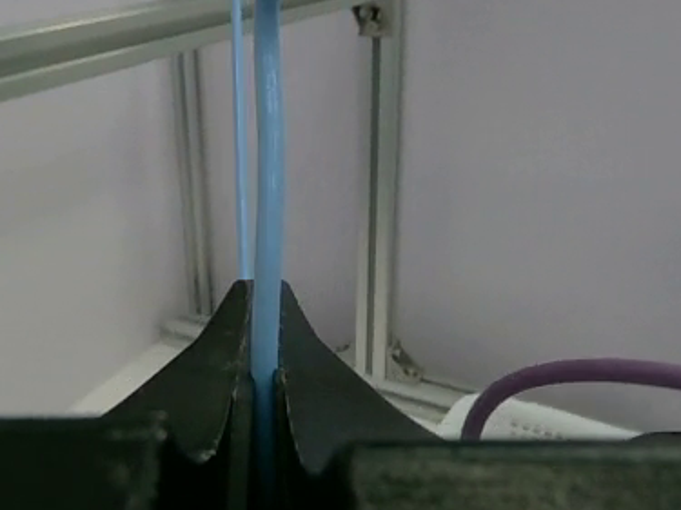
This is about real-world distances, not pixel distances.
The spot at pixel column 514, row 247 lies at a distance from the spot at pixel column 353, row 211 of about eight inches.
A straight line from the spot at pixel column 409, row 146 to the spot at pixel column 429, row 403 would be twelve inches long.
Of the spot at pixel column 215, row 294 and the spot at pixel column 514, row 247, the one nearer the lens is the spot at pixel column 514, row 247.
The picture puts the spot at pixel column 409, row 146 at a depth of thirty-two inches.
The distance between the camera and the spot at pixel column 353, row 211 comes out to thirty-five inches.
